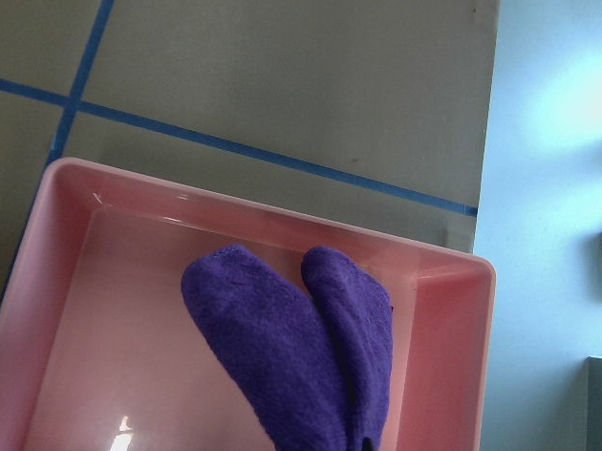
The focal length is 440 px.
**Question:** Need depth of pixel [317, 213] from the camera. A rough figure will do. Say it as you would aloud.
**Answer:** forty-two centimetres

**Question:** How much farther from the viewer is pixel [396, 384] than pixel [157, 182]? A rough figure will do. Say it as you would aloud.
**Answer:** thirteen centimetres

**Question:** For the log: distance between pixel [123, 312] and pixel [157, 182]? A rough figure will do. Say it as you would aloud.
**Answer:** fourteen centimetres

**Question:** Where along the depth axis is pixel [282, 235], counting from the camera? A rough figure will do. Say it as you would aloud.
**Answer:** thirty-seven centimetres

**Question:** How far back from the lens is pixel [123, 312]? A rough figure will do. Say it as you would aloud.
**Answer:** thirty-seven centimetres

